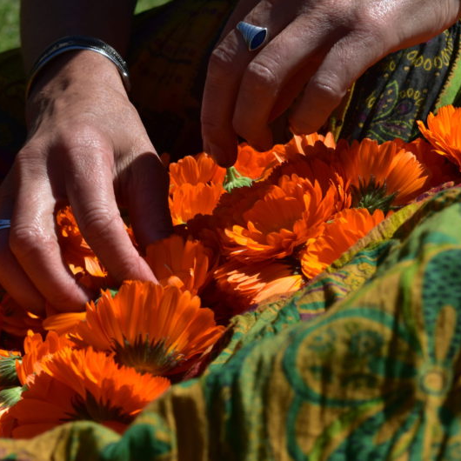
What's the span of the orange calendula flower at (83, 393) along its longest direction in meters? 0.070 m.
